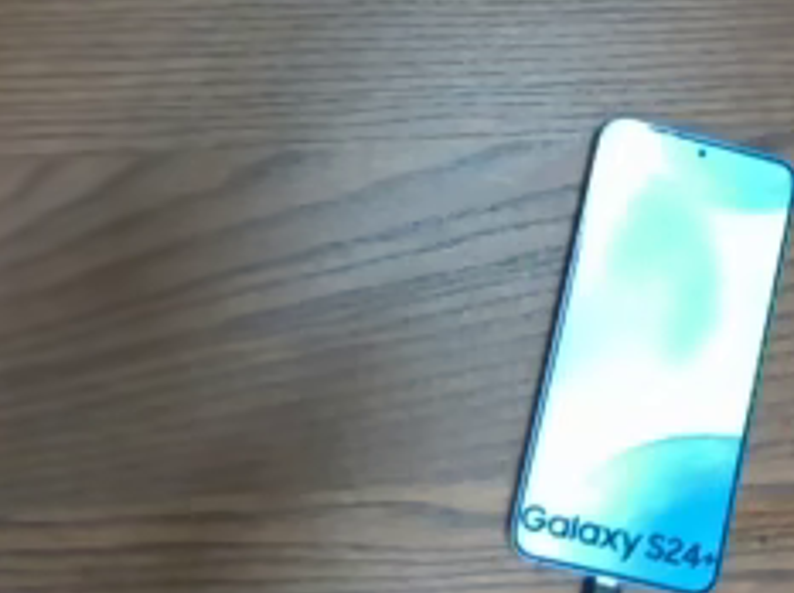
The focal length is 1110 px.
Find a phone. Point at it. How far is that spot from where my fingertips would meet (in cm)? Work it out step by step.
Where the fingertips would meet: at (400, 541), depth ≈ 9.5 cm
Phone: at (649, 397), depth ≈ 39.1 cm
Forward = object depth - fingertip depth = 39.1 - 9.5 = 29.6 cm
Right of the fingertips ≈ 8.4 cm
Down from the fingertips ≈ 5.4 cm
Total distance = √(forward² + right² + down²) = √(29.6² + 8.4² + 5.4²) = 31.2 cm
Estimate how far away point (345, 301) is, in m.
0.392
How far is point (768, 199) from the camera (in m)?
0.401
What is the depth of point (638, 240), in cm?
39.6
